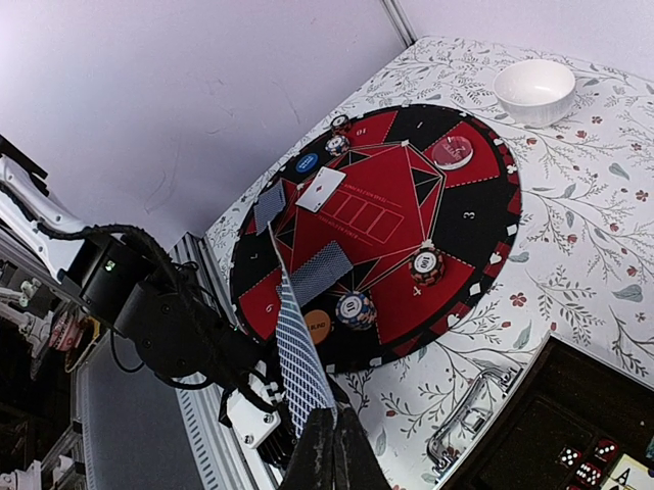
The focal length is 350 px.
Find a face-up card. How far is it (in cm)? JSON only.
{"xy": [328, 179], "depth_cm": 58.9}
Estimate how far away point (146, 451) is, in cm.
46.0
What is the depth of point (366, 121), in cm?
63.1
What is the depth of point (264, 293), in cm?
51.9
